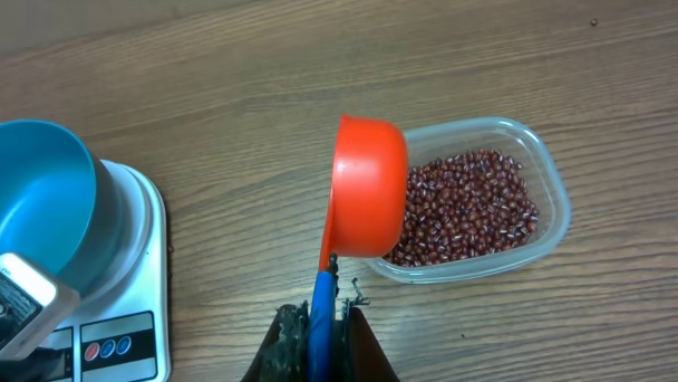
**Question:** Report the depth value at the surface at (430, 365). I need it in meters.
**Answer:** It's about 0.30 m away.

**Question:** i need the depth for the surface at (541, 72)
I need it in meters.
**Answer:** About 0.39 m from the camera.

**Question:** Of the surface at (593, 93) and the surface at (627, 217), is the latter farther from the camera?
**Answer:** no

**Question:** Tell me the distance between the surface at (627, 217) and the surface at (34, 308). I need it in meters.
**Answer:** 0.44 m or so.

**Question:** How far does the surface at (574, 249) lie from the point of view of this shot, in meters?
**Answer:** Somewhere near 0.32 m.

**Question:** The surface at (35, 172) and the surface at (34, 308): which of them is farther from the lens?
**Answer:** The farther one is the surface at (35, 172).

